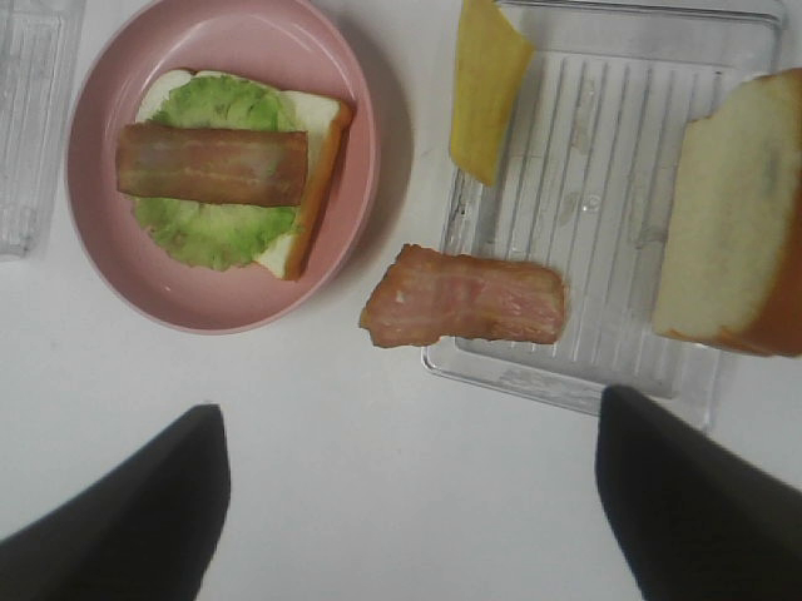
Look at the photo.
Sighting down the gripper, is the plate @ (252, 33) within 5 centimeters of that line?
no
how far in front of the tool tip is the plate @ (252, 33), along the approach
Around 31.2 centimeters forward.
